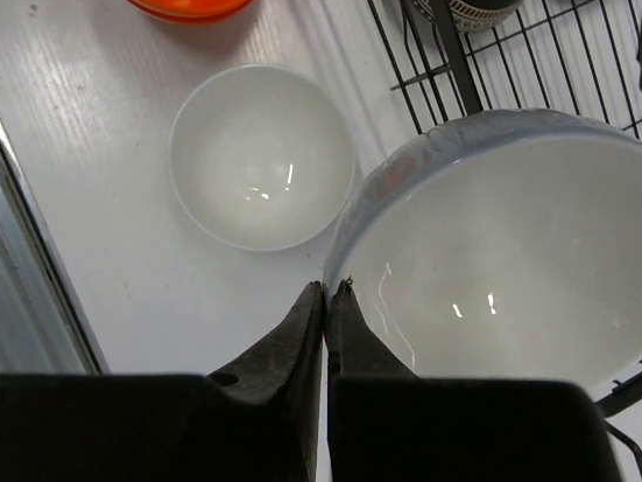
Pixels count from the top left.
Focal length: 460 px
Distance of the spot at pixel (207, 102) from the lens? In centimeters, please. Roughly 30.1cm.
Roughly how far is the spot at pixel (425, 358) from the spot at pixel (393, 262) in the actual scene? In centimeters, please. Just about 4.1cm.
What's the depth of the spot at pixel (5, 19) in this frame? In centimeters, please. 30.5cm or so.
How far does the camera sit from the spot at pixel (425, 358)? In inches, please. About 7.0in from the camera.
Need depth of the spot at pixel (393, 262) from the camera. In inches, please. 6.7in from the camera.
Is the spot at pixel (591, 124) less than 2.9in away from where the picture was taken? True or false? false
